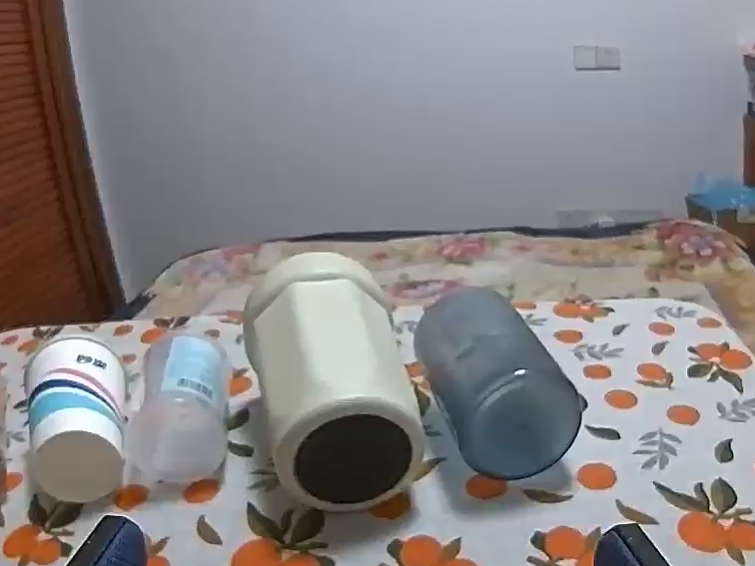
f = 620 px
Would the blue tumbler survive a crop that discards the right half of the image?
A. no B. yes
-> A
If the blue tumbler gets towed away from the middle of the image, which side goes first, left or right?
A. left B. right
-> B
